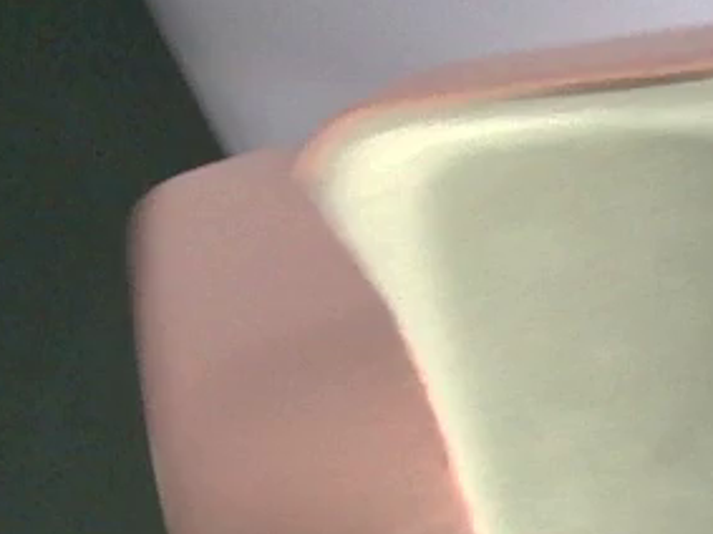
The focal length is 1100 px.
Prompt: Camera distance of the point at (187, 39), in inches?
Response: Somewhere near 34.6in.

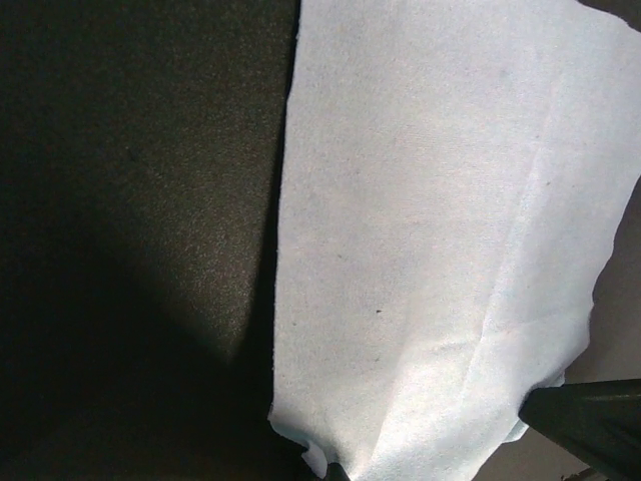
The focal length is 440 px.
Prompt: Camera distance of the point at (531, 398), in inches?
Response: Somewhere near 5.8in.

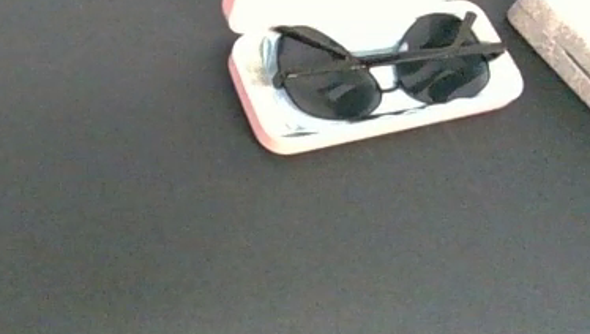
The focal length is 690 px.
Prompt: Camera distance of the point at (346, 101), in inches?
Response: Somewhere near 14.6in.

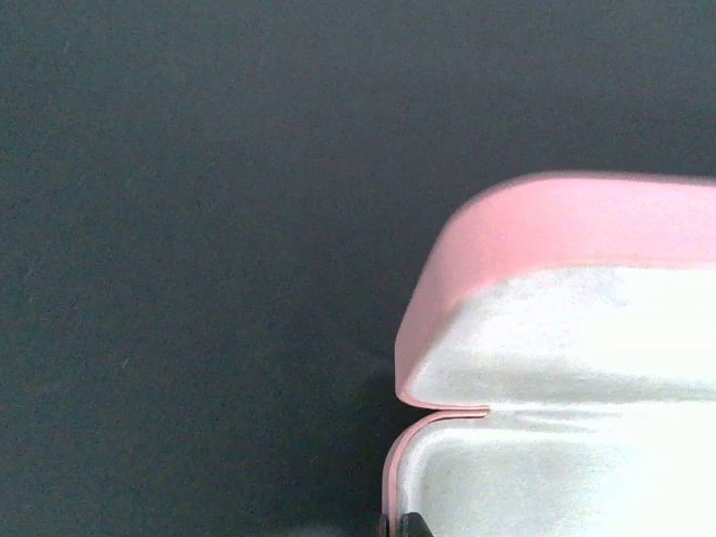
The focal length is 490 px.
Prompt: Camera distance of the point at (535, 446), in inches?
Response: Somewhere near 4.7in.

